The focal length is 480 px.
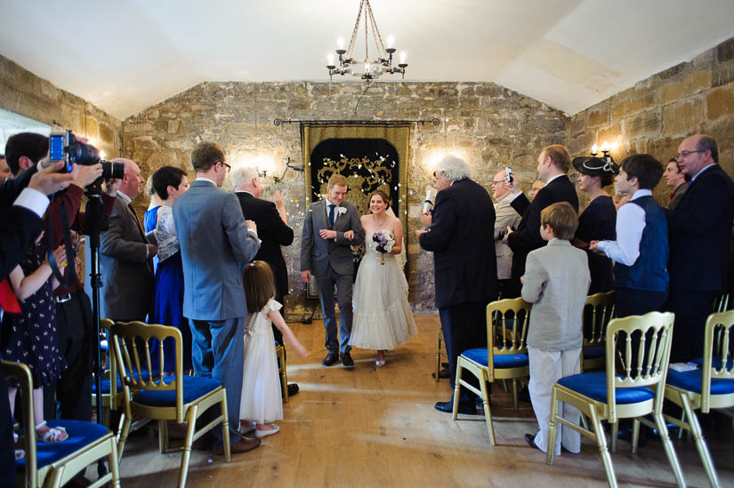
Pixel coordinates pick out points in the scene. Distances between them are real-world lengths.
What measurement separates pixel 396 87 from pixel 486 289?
4.40m

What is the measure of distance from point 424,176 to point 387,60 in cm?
269

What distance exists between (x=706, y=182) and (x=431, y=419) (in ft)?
7.32

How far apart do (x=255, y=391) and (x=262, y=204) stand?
145 cm

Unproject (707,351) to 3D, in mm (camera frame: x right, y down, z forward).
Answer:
(1608, 508, 2275)

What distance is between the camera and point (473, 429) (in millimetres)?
3084

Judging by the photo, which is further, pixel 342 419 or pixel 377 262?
pixel 377 262

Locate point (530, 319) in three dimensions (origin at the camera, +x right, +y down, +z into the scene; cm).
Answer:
(93, 43, 274)

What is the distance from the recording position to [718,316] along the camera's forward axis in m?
2.27

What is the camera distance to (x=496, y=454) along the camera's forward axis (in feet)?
9.01

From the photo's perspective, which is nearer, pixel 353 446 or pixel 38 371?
pixel 38 371

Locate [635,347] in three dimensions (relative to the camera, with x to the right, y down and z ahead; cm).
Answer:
(164, 63, 295)

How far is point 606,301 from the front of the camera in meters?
2.95

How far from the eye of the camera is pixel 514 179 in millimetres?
4070

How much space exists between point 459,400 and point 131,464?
2.06m

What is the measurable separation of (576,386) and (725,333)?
778mm

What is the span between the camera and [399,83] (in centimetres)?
684

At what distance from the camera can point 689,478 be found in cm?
245

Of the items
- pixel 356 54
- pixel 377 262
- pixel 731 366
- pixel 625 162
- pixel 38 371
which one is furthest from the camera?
pixel 356 54

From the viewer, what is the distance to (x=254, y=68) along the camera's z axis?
20.5ft

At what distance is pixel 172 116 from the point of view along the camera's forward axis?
667 centimetres

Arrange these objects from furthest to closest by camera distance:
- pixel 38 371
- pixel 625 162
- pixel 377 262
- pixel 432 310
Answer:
1. pixel 432 310
2. pixel 377 262
3. pixel 625 162
4. pixel 38 371

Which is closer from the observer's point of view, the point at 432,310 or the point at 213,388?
the point at 213,388
